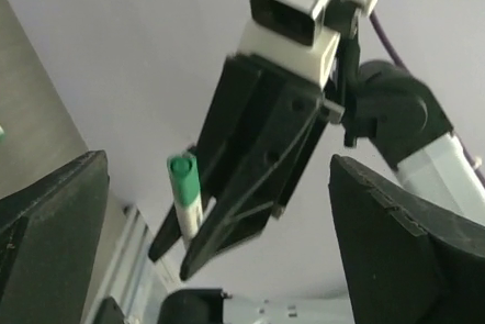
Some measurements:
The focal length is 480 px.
Determine how far the end effector tips are from the small green pen cap.

49 mm in a straight line.

